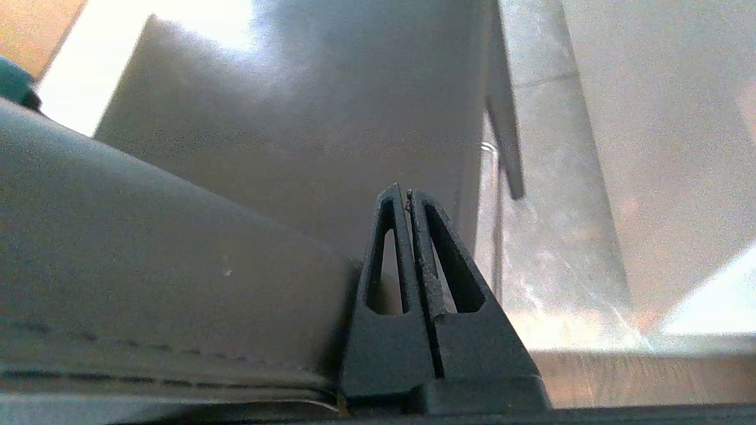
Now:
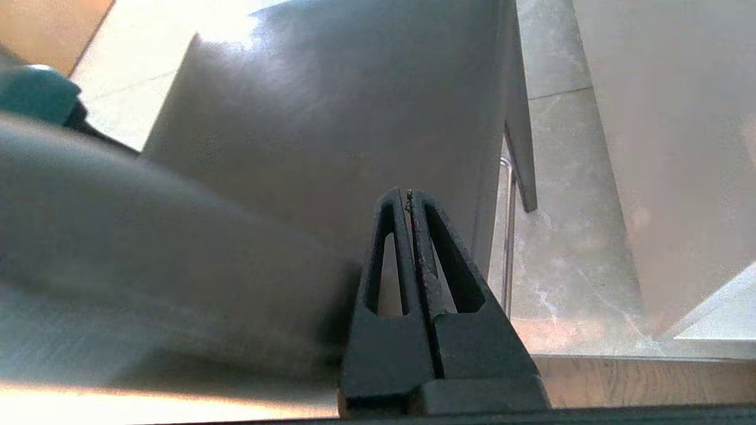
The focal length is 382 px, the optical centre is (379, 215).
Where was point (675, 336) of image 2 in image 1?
[665, 330]
